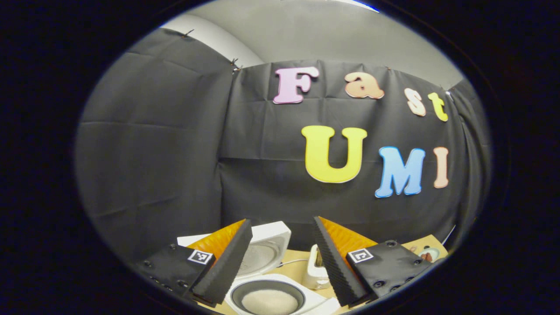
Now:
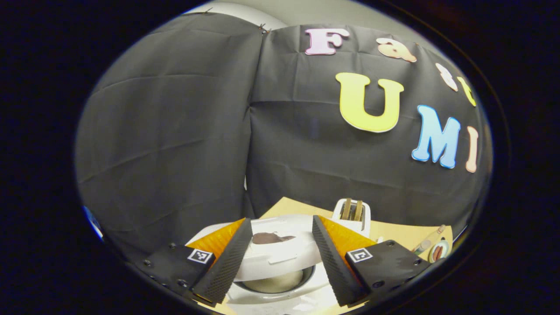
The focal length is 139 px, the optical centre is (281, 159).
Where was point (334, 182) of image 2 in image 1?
[306, 229]
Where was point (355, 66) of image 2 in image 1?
[321, 116]
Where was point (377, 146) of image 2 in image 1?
[342, 193]
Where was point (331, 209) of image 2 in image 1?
[308, 250]
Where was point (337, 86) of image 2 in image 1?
[302, 142]
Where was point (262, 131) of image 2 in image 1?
[232, 187]
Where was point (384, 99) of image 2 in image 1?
[347, 150]
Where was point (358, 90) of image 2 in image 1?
[323, 144]
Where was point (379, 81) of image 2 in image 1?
[343, 131]
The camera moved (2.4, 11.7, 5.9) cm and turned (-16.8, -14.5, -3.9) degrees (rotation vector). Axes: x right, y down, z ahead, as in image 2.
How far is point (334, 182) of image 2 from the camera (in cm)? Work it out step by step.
Same point in image 1: (306, 229)
Lens distortion: too large to triangulate
Depth by eye ~ 69.8 cm
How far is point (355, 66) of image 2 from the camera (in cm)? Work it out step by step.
Same point in image 1: (321, 116)
Lens distortion: too large to triangulate
Depth by eye ~ 48.4 cm
